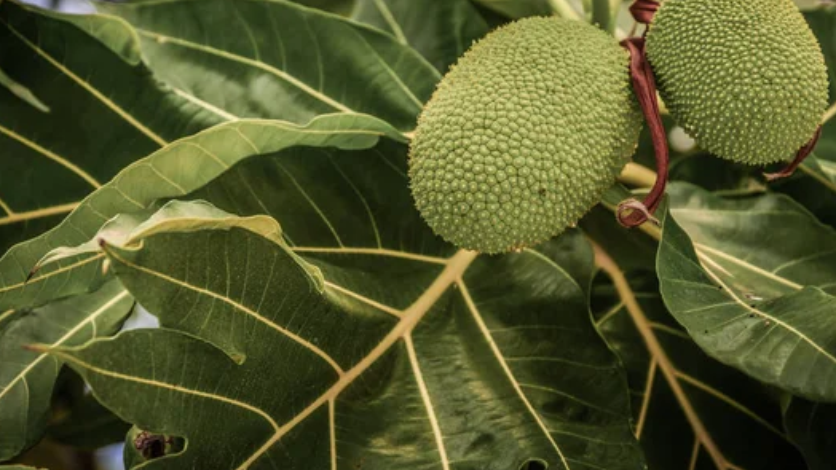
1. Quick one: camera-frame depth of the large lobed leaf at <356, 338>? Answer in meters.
0.692 m from the camera.
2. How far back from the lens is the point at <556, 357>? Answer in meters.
Looks like 0.724 m.
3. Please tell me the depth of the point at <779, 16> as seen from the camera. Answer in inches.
Approximately 26.5 in.
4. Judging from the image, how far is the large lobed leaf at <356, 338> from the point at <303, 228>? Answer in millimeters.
I'd say 70 mm.
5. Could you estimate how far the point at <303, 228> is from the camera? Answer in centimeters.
That's 72.3 cm.
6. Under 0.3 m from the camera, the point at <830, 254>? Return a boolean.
false
